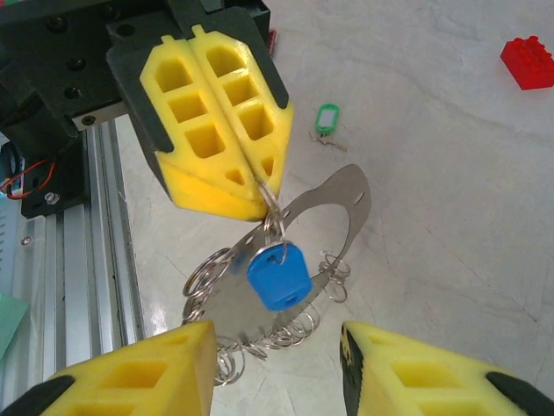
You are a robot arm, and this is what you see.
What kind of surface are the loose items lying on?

They are lying on a smooth, pale grey surface with some scratches and marks.

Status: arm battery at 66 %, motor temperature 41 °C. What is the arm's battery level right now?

66 %

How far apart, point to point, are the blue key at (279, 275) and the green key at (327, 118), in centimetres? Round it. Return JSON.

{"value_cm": 30}

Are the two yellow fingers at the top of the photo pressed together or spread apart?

Pressed together

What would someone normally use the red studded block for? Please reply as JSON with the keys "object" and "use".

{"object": "red studded block", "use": "building things by snapping it together with other toy bricks"}

